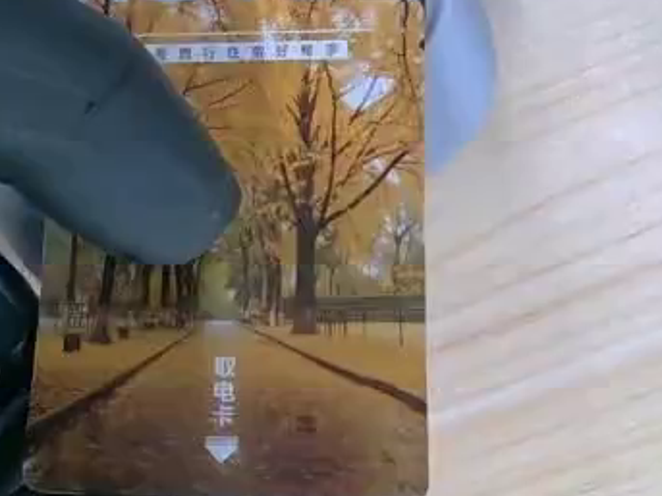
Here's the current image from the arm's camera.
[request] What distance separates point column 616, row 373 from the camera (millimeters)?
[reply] roughly 185 millimeters
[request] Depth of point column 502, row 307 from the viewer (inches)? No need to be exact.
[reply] roughly 7 inches
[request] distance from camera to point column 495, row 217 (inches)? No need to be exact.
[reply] roughly 7 inches
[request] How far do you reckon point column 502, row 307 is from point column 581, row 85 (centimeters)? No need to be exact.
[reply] roughly 5 centimeters
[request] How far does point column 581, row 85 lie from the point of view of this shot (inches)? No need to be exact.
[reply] roughly 6 inches
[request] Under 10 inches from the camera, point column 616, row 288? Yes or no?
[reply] yes
